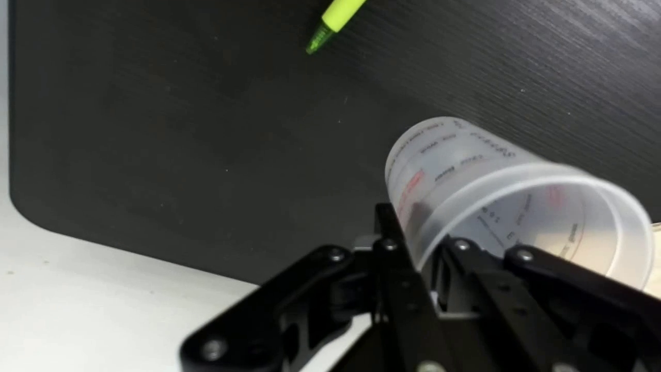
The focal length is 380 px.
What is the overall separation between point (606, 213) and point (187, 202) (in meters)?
0.233

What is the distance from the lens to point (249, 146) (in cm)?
23.0

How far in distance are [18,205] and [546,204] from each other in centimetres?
31.5

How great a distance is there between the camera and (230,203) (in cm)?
25.6

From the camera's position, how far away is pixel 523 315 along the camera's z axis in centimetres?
8.6

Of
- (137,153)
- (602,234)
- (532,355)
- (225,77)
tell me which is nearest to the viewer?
(532,355)

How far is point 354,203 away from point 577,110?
0.148 m

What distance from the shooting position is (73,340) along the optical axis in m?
0.370

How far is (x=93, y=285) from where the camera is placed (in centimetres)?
36.3

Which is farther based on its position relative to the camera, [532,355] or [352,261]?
[352,261]

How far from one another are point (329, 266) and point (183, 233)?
0.618ft

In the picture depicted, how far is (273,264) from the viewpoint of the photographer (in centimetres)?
29.6

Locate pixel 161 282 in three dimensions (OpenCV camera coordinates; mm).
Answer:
(-173, 96, 383)

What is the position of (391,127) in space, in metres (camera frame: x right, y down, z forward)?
(0.035, -0.036, 0.228)

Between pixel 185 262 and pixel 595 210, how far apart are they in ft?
0.860

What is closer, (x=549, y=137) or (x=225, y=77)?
(x=225, y=77)

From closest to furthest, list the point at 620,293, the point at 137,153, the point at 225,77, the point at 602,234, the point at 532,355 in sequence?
1. the point at 532,355
2. the point at 620,293
3. the point at 602,234
4. the point at 225,77
5. the point at 137,153

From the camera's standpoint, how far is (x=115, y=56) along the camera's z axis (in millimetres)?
193

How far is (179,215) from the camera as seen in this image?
0.260 meters

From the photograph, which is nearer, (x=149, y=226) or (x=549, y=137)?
(x=549, y=137)

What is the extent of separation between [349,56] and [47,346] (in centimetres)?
39.8

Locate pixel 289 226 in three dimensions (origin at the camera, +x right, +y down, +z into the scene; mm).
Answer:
(-32, 28, 273)

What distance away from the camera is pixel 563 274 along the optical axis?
109 millimetres
